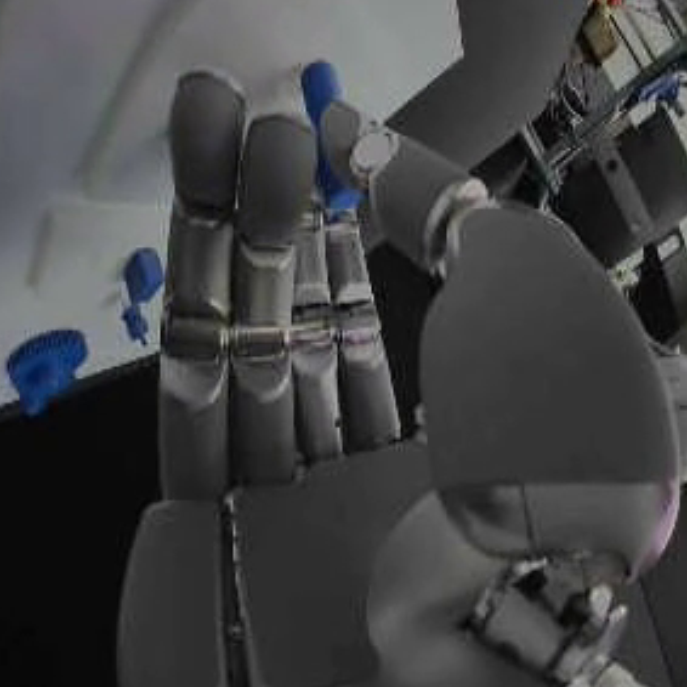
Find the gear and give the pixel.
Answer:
(42,372)

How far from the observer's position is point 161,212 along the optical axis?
0.155 m

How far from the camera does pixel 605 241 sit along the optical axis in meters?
0.860

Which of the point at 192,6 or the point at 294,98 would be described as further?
the point at 294,98

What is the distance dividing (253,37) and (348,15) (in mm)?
42

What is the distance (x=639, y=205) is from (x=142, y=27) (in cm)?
117.4

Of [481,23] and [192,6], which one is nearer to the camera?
[192,6]

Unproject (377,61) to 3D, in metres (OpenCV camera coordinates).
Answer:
(0.014, -0.117, 0.143)

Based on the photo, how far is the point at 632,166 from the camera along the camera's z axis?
0.683 m

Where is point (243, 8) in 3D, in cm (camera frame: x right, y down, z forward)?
(-3.7, -8.5, 8.2)

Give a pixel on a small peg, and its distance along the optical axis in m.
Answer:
(137, 280), 0.161 m

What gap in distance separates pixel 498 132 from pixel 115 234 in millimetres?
477

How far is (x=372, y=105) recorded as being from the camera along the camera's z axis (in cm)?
17.8

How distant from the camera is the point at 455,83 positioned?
215mm

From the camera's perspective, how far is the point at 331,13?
0.101 m

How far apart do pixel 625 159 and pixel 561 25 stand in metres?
0.878

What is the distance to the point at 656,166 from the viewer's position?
0.625 metres

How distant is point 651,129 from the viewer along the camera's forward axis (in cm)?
61.7

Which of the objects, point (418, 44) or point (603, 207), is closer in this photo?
point (418, 44)
